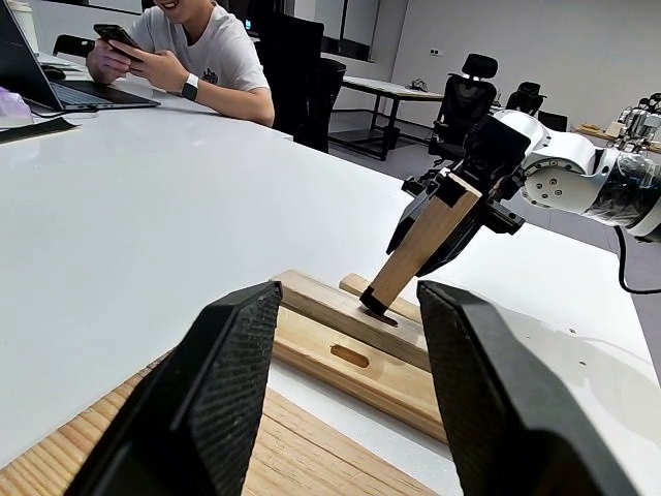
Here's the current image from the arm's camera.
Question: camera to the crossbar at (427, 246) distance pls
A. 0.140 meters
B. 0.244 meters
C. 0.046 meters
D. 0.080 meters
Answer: B. 0.244 meters

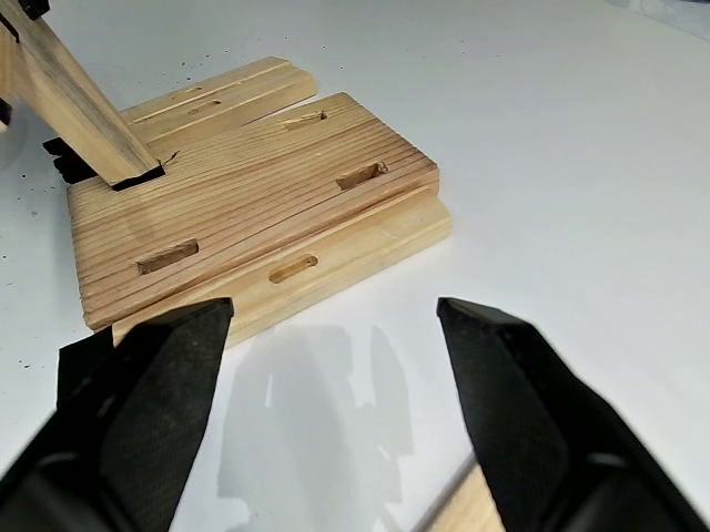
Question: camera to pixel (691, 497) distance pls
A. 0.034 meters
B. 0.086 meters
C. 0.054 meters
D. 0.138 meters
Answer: D. 0.138 meters

